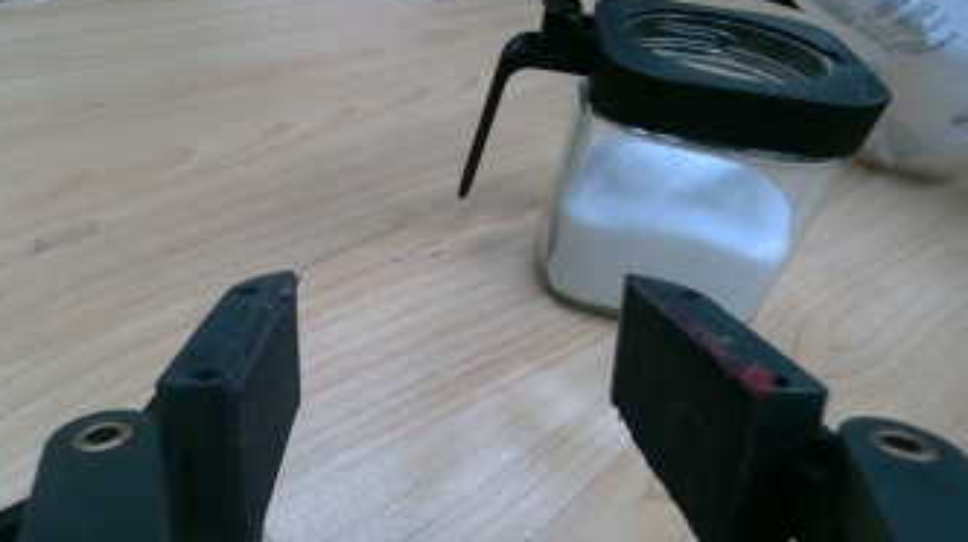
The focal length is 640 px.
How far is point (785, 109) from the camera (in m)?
0.153
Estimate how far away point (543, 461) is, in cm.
16.5
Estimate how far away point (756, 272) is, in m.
0.186
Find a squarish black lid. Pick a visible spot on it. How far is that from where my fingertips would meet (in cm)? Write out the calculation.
Where the fingertips would meet: at (451, 328), depth ≈ 11.4 cm
Squarish black lid: at (753, 59), depth ≈ 19.7 cm
Ahead = object depth − fingertip depth = 19.7 − 11.4 = 8.3 cm
Right of the fingertips ≈ 10.2 cm
Down from the fingertips ≈ -7.8 cm
Straight-line distance = √(ahead² + right² + down²) = √(8.3² + 10.2² + (-7.8)²) = 15.3 cm
